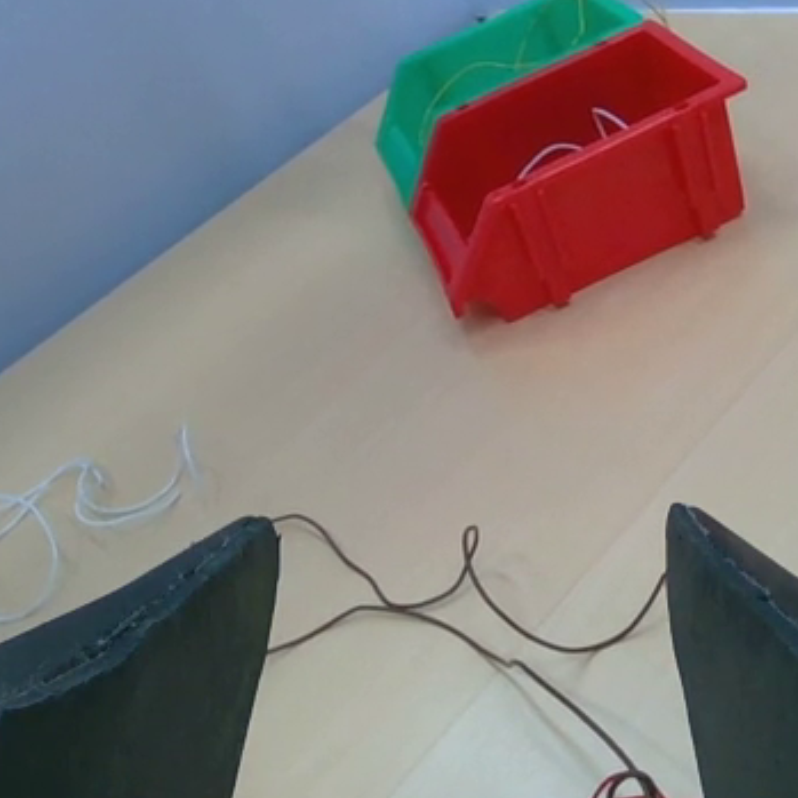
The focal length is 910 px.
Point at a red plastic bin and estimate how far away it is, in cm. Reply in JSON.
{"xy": [513, 241], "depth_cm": 44.9}
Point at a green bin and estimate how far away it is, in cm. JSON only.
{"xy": [565, 21], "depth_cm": 62.2}
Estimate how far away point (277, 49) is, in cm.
78.0
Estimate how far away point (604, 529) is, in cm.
36.9
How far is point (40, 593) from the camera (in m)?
0.461
